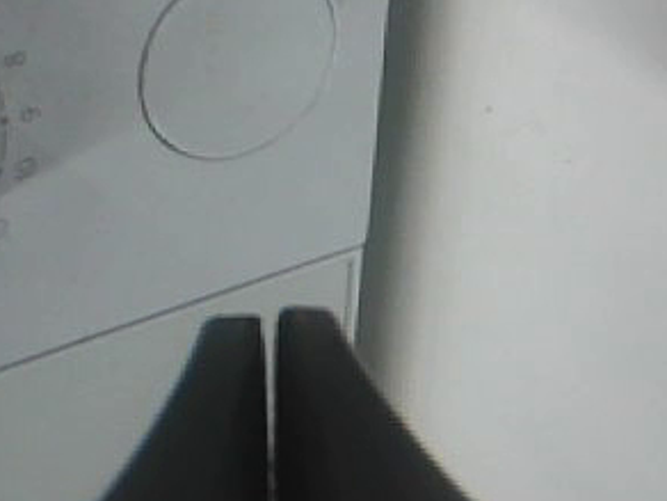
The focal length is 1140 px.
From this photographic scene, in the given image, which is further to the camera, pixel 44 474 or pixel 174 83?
pixel 44 474

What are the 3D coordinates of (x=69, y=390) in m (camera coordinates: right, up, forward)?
(-0.046, -0.024, 0.201)

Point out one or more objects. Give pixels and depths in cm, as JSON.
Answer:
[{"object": "blank white round button", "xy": [238, 58], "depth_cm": 17.8}]

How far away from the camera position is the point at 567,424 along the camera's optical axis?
0.197 m

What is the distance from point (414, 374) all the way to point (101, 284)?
2.83 inches

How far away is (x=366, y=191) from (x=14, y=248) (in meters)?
0.067

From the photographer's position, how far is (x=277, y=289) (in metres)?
0.214

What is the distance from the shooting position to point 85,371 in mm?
201

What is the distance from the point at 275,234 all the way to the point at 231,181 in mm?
17

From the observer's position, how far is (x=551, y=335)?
0.642 ft

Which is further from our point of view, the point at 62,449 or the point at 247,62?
the point at 62,449

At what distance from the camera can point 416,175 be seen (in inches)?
8.63

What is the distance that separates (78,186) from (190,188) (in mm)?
20

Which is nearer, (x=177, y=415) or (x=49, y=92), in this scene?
(x=177, y=415)

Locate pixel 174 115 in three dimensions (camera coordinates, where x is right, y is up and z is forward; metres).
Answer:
(-0.025, 0.021, 0.178)

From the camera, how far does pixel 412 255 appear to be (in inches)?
8.91

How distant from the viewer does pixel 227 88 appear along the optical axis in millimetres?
180

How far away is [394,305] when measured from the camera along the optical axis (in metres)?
0.235
